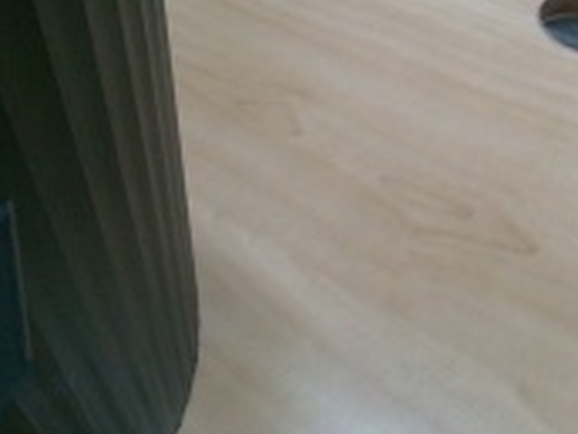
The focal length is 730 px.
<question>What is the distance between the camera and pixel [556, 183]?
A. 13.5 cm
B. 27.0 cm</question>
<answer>B</answer>
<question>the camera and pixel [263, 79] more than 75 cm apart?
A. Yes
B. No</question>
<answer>B</answer>
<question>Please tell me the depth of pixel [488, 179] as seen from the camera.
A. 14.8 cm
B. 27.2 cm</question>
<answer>B</answer>
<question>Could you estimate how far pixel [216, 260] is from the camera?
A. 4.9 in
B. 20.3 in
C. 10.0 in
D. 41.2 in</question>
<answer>C</answer>
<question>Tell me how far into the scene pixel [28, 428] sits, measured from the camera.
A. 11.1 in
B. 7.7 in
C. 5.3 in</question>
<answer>C</answer>
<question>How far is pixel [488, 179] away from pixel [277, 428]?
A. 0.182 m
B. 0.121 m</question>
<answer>B</answer>
